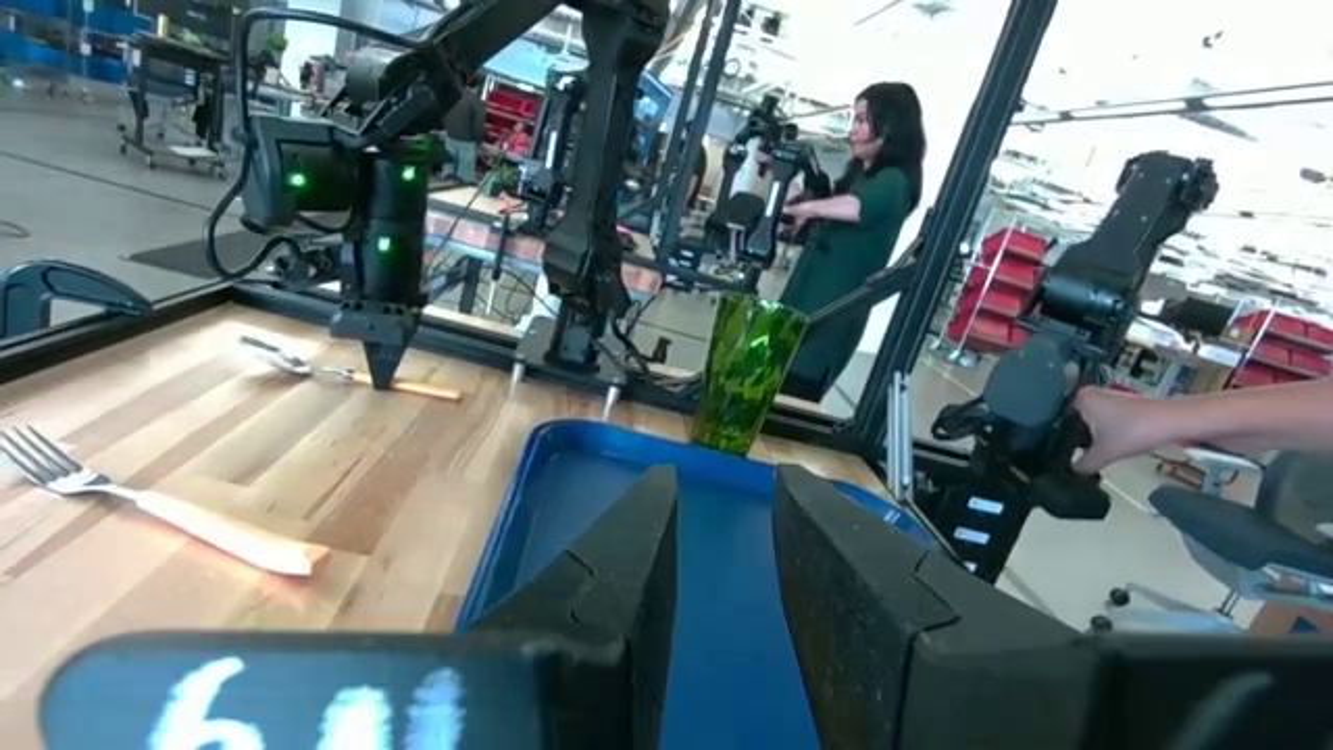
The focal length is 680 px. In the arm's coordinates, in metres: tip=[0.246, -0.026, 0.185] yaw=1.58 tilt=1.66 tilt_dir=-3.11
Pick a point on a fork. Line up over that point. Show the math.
Fork: pixel (271, 551)
Where the gripper would land: below the picture
Offset right in the picture ≈ -0.183 m
Offset up in the picture ≈ 0.224 m
Picture right, in the arm's axes = (cos(yaw), sin(yaw)) = (cos(1.58), sin(1.58)) = (-0.009, 1.000)
Picture up, in the arm's axes = (-sin(yaw), cos(yaw)) = (-1.000, -0.009)
Move = offset right × picture right + offset up × picture up = -0.183 × (-0.009, 1.000) + 0.224 × (-1.000, -0.009) = (-0.222, -0.185) m
Goal = tip + move = (0.246, -0.026) + (-0.222, -0.185) = (0.024, -0.211) m
Distance to move = √((-0.222)² + (-0.185)²) = 0.289 m
Lined up before moving (within 0.02 m)? 0.289 ≥ 0.02, so no
